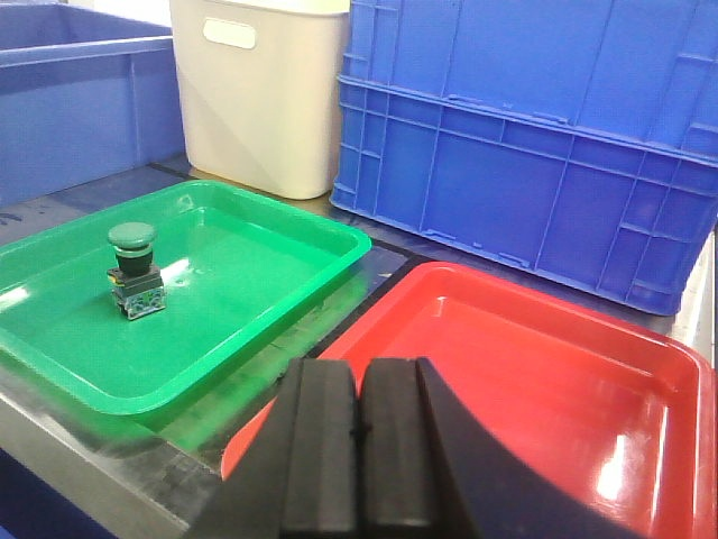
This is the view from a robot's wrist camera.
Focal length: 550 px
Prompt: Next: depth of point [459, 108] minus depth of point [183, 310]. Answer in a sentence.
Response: Relative to point [183, 310], point [459, 108] is further back by 87 mm.

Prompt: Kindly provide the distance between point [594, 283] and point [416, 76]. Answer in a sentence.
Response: The estimated distance from point [416, 76] to point [594, 283] is 287 mm.

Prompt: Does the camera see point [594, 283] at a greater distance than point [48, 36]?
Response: no

